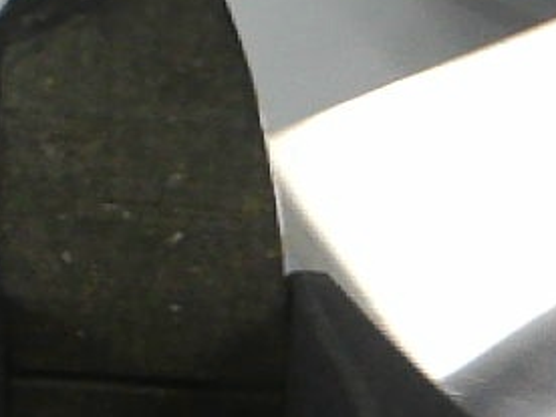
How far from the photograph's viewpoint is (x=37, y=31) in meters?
0.12

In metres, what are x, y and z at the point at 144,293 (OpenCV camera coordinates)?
(-0.015, 0.010, 0.116)

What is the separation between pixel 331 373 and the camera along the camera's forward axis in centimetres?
10.1

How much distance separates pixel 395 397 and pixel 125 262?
0.04 meters

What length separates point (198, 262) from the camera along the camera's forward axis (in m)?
0.12

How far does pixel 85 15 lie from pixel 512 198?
30.9 centimetres

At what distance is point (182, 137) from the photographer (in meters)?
0.12

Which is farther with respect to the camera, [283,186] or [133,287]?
[283,186]

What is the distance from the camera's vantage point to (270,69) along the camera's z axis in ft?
4.75

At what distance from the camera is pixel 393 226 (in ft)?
1.29

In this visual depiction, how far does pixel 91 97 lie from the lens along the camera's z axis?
0.12m

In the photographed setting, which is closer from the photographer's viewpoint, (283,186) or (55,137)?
(55,137)

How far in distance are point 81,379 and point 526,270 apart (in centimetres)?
30.4

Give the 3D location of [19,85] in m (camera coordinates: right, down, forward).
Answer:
(-0.032, -0.015, 0.121)

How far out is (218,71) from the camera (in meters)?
0.12

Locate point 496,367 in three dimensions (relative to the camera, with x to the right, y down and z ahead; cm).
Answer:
(7.5, 5.4, 37.2)

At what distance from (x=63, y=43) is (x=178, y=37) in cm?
1.5

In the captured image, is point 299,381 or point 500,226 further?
point 500,226

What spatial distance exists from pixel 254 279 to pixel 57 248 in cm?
2.3

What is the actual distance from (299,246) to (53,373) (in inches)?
11.41

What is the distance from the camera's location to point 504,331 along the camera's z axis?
1.245 feet
